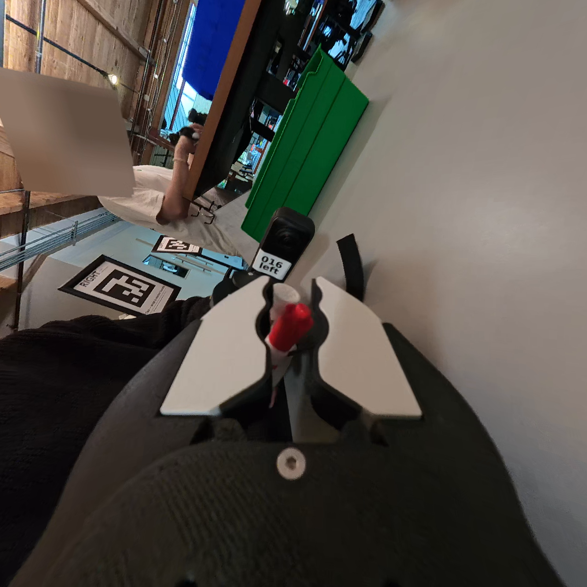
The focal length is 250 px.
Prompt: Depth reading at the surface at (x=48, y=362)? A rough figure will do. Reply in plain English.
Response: Maybe 299 millimeters.

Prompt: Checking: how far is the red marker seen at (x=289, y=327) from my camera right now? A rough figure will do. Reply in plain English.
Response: Looks like 132 millimeters.

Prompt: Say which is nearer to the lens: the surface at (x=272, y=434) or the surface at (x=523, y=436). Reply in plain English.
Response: The surface at (x=523, y=436), I think.

